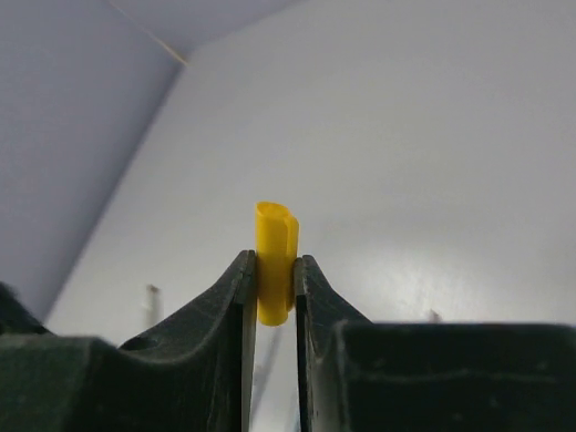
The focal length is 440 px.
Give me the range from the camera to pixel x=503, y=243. 28.2 cm
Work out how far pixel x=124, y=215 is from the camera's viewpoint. 71.1 cm
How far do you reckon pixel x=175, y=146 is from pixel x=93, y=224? 25.3 cm
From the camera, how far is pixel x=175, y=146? 70.6 cm
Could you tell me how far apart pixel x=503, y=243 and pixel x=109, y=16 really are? 83.4 cm
